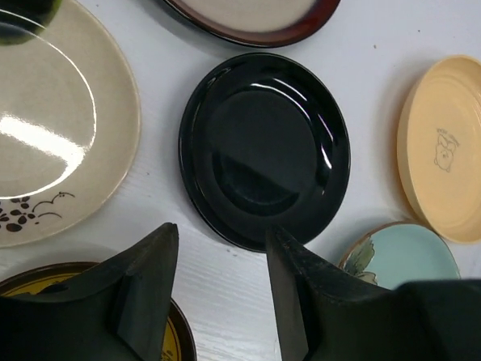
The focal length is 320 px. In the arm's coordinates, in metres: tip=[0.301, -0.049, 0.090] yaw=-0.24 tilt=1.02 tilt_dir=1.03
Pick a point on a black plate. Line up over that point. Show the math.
Black plate: pixel (264, 147)
Where the gripper would land: (176, 226)
Gap right in the image: about 0.069 m
Gap up in the image: about 0.060 m
Image right, in the arm's axes = (cos(yaw), sin(yaw)) = (cos(-0.24), sin(-0.24)) = (0.971, -0.238)
Image up, in the arm's axes = (-sin(yaw), cos(yaw)) = (0.238, 0.971)
Move = gap right * image right + gap up * image up = 0.069 * (0.971, -0.238) + 0.060 * (0.238, 0.971) = (0.081, 0.042) m
New position = tip + move = (0.301, -0.049) + (0.081, 0.042) = (0.382, -0.007) m
Distance to move = sqrt(0.081^2 + 0.042^2) = 0.091 m
Already lined up (within 0.02 m)? 0.091 >= 0.02, so no
